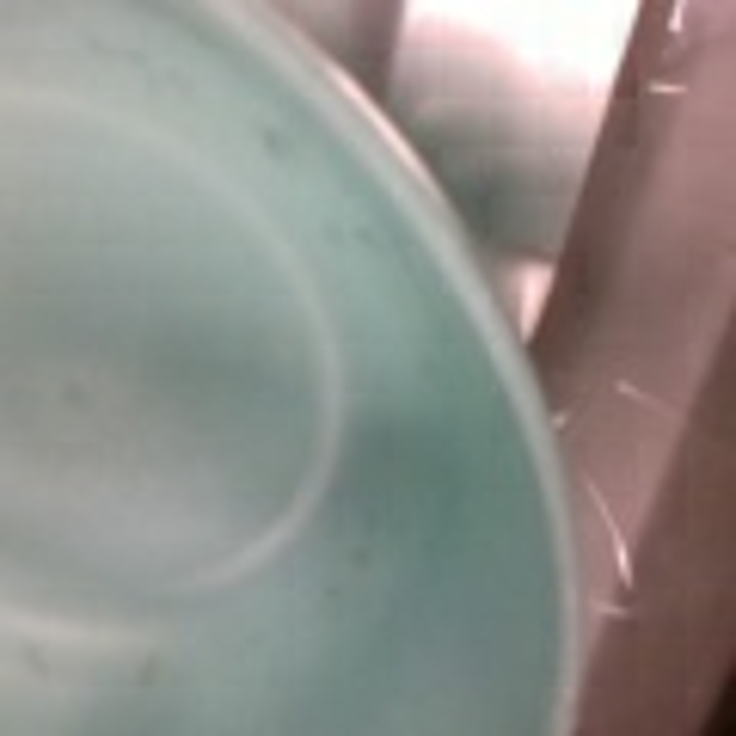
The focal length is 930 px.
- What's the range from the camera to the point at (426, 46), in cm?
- Approximately 10.0 cm.
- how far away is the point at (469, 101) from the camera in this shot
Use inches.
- About 4.0 in from the camera.
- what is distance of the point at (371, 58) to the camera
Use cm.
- The point at (371, 58) sits about 10.1 cm away.
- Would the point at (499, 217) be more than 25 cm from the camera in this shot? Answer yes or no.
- no
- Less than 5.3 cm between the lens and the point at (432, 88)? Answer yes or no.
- no
